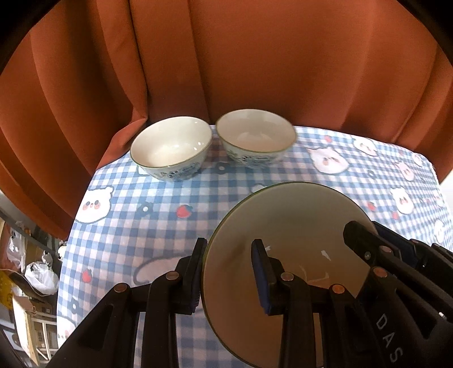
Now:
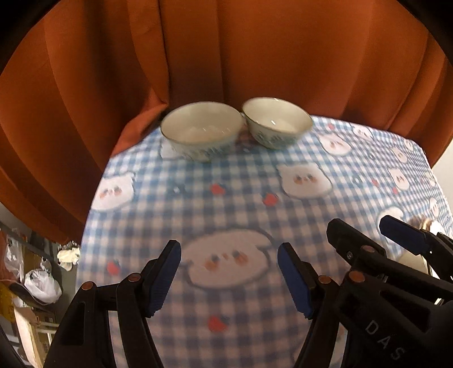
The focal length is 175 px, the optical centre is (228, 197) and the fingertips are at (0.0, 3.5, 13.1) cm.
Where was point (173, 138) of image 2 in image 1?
[137, 160]
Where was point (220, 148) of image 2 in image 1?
[183, 170]
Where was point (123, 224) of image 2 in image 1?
[98, 238]
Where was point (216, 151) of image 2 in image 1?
[180, 173]
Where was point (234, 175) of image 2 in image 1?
[203, 197]
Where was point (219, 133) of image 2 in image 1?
[191, 150]
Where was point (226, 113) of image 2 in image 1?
[198, 129]
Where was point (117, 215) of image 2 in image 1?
[94, 228]
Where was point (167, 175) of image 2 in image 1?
[140, 192]
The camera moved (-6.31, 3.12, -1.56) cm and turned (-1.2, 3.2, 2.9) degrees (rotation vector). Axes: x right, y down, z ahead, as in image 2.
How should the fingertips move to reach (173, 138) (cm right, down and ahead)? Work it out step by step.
Same point in image 1: (137, 160)
Lens distortion: too large to triangulate
Estimated depth ≈ 25.5 cm
Right of the camera ≈ -8.7 cm
Down from the camera ≈ -9.3 cm
Offset = (right, down, depth) - fingertips = (-8.7, -9.3, 25.5) - (0.0, 3.5, 13.1) = (-8.7, -12.8, 12.4) cm
Would closing now pinch that exact spot? no
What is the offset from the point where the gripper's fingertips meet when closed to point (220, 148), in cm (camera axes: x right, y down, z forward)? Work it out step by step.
Same point in image 1: (183, 170)
Lens distortion: small
With the camera's turn undone = (183, 170) rotated by (1.2, -3.2, -2.9) degrees = (171, 168)
Disparity in x = 171 - 220 = -49 px
Pixels from centre = 171 - 228 = -57 px
Depth = (focal length * move right - pixels from centre * move ahead) / disparity = (175 * (-6.31) - (-57) * (-1.56)) / (-49) = (-1104.25 - 88.92) / (-49) = -1193.17 / (-49) = 24.4 cm
Right of the camera ≈ -1.1 cm
Down from the camera ≈ -7.0 cm
Offset = (right, down, depth) - fingertips = (-1.1, -7.0, 24.4) - (0.0, 3.5, 13.1) = (-1.1, -10.5, 11.3) cm
Would closing now pinch that exact spot? no
